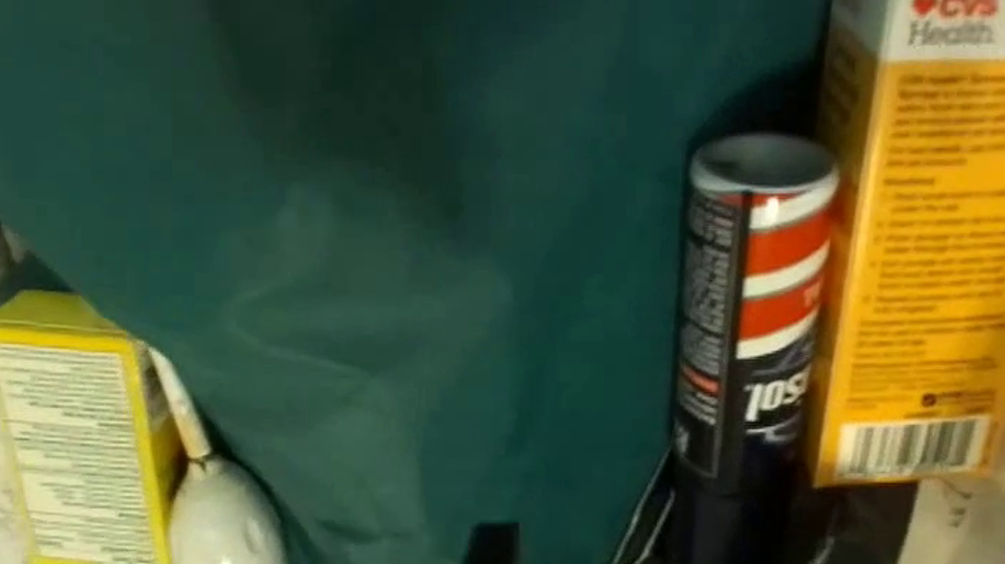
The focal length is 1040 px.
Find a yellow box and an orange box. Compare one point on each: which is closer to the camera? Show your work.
Yellow box: pixel (80, 449), depth ~ 31.6 cm
Orange box: pixel (946, 236), depth ~ 24.7 cm
Compare the depths: 24.7 < 31.6
Closer: orange box
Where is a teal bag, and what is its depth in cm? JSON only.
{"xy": [377, 264], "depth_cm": 20.9}
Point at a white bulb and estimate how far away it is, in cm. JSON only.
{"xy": [226, 540], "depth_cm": 32.5}
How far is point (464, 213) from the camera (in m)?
0.21
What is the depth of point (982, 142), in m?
0.23
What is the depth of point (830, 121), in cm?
25.3
